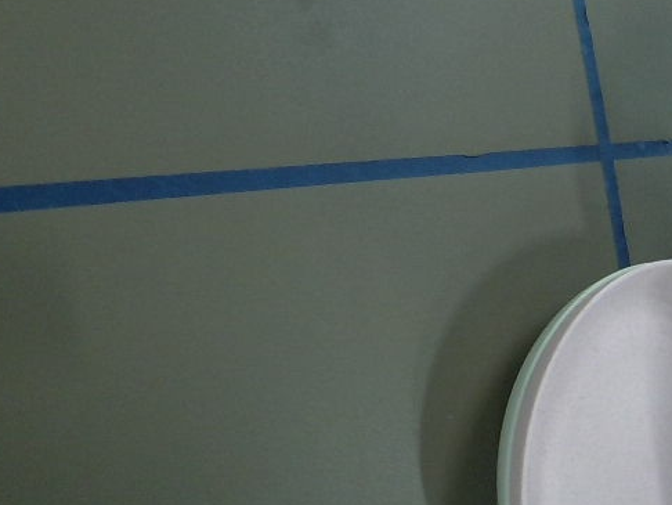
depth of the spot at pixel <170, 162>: 27.9 cm.
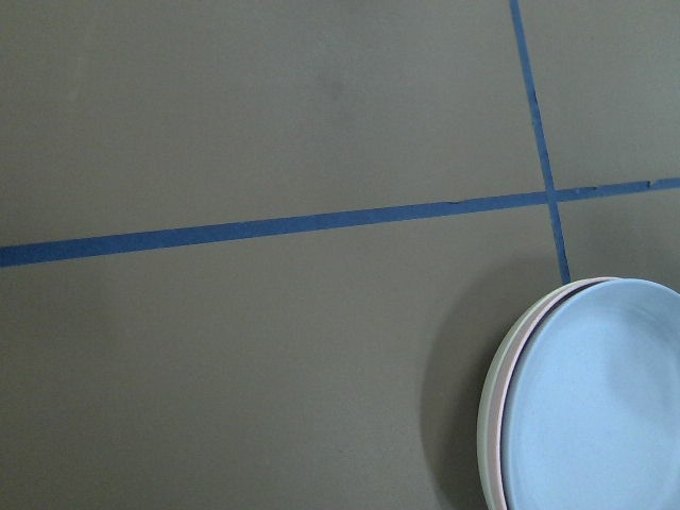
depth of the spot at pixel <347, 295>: 31.7 cm.
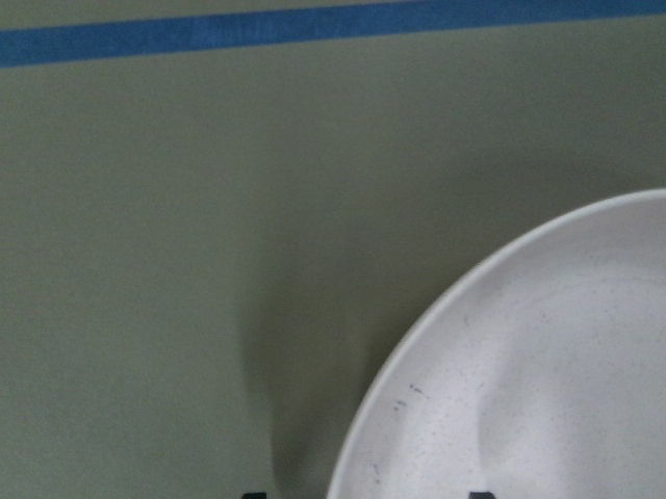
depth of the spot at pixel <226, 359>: 15.7 cm.
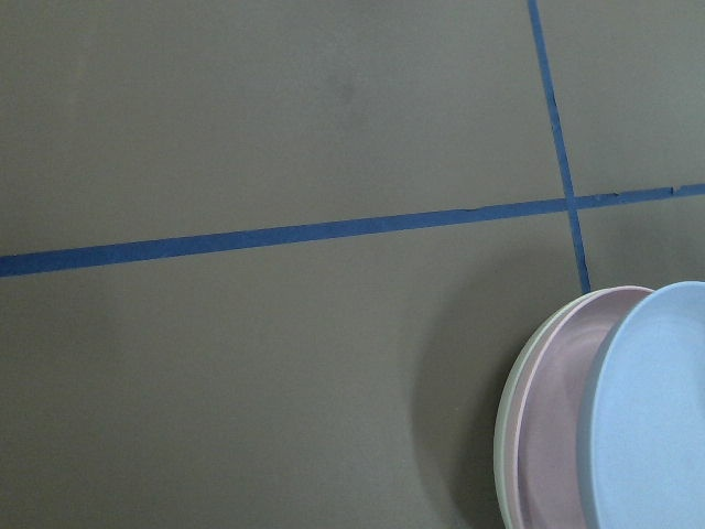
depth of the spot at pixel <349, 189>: 32.1 cm.
